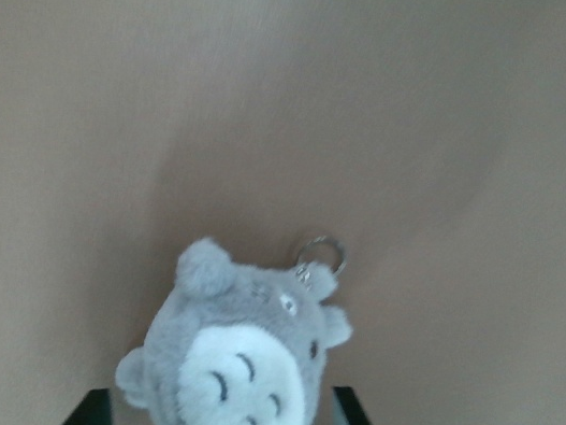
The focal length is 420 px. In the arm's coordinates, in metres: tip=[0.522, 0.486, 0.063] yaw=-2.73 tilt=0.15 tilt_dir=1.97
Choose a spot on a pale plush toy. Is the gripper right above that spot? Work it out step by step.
Pale plush toy: at (227, 369)
Going straight down, the gripper lands at: (222, 398)
Error right in the image ≈ 0.003 m
Error up in the image ≈ 0.028 m
Image right, in the arm's axes = (cos(yaw), sin(yaw)) = (cos(-2.73), sin(-2.73)) = (-0.916, -0.400)
Image up, in the arm's axes = (-sin(yaw), cos(yaw)) = (0.400, -0.916)
Move = error right * image right + error up * image up = 0.003 * (-0.916, -0.400) + 0.028 * (0.400, -0.916) = (0.008, -0.027) m
New position = tip + move = (0.522, 0.486) + (0.008, -0.027) = (0.530, 0.459) m
Length of the move = sqrt(0.008^2 + (-0.027)^2) = 0.028 m
Lined up (within 0.02 m)? 0.028 >= 0.02, so no
